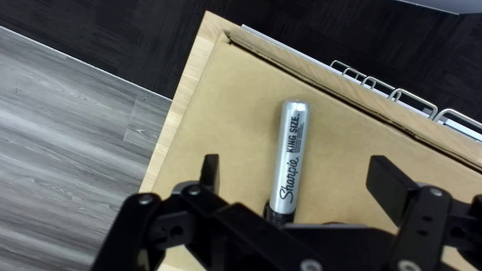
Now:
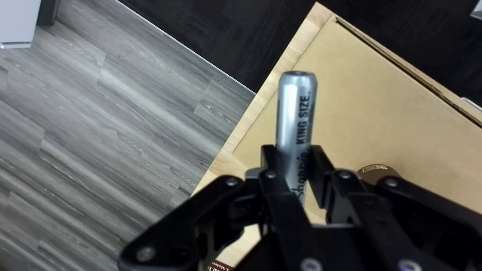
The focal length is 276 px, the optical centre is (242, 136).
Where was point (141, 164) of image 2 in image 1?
[74, 209]
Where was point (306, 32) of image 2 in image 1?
[201, 53]
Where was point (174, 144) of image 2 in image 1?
[108, 179]
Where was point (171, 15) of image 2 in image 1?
[70, 34]
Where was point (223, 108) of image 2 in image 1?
[156, 129]
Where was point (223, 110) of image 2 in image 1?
[157, 131]
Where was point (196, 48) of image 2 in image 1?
[110, 68]
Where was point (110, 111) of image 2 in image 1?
[20, 157]
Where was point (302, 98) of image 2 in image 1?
moved
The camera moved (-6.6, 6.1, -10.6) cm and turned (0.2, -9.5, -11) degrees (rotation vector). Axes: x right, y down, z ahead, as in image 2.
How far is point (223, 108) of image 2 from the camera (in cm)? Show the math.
In image 1: (156, 129)
Lens distortion: small
With the camera's turn undone = (156, 129) rotated by (-0.2, 9.5, 11) degrees = (207, 119)
Parallax in x = 207 − 223 = -16 px
Pixels from centre = 207 − 242 = -35 px
Depth = (focal length × move right − pixels from centre × move ahead) / parallax = (276 × (-6.6) − (-35) × (-10.6)) / (-16) = (-1821.6 − 371) / (-16) = -2192.6 / (-16) = 137.0 cm
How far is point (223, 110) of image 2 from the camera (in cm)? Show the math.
In image 1: (157, 131)
Lens distortion: small
With the camera's turn undone = (157, 131) rotated by (-0.2, 9.5, 11) degrees = (207, 121)
Parallax in x = 207 − 223 = -16 px
Pixels from centre = 207 − 242 = -35 px
Depth = (focal length × move right − pixels from centre × move ahead) / parallax = (276 × (-6.6) − (-35) × (-10.6)) / (-16) = (-1821.6 − 371) / (-16) = -2192.6 / (-16) = 137.0 cm
